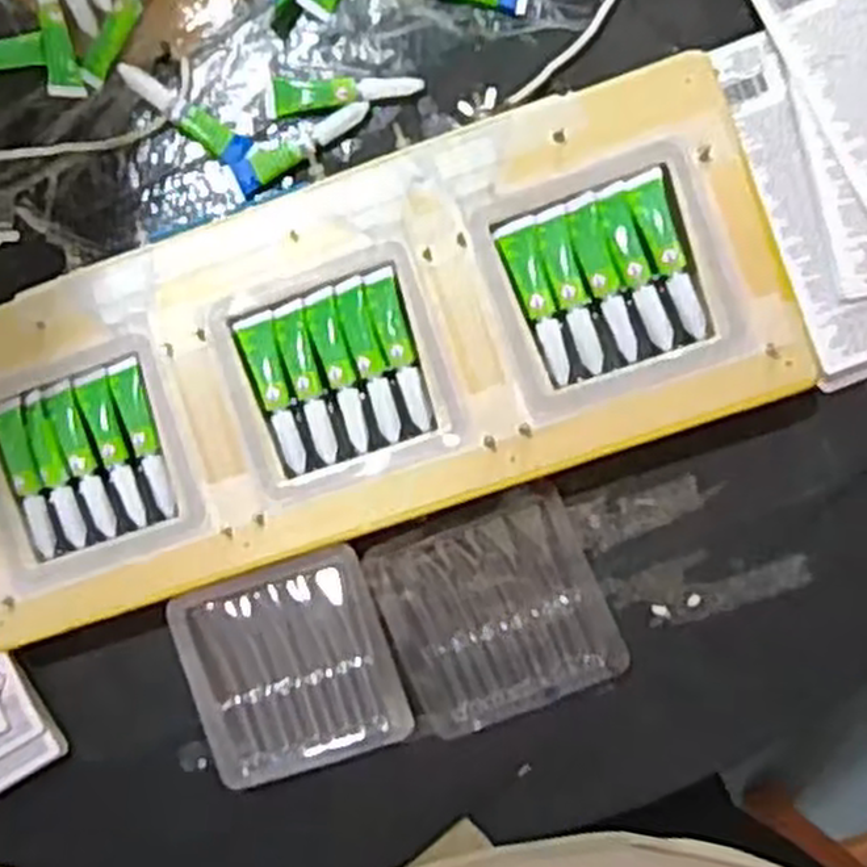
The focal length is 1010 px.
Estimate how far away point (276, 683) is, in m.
0.52
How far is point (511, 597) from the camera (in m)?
0.51
